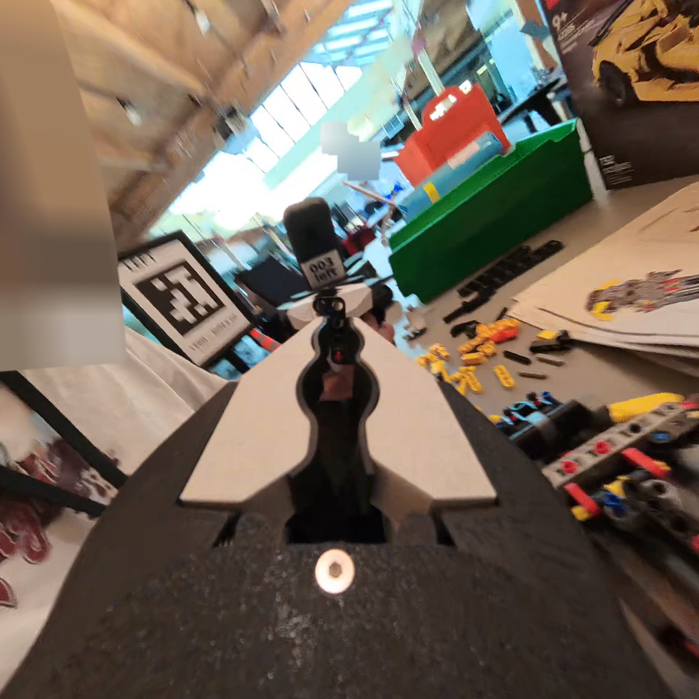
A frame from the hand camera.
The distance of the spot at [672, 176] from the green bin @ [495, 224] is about 6.9 in.
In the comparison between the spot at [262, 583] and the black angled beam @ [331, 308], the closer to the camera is the spot at [262, 583].
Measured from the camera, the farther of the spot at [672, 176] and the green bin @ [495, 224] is the green bin @ [495, 224].
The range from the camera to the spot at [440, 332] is 16.4 in.
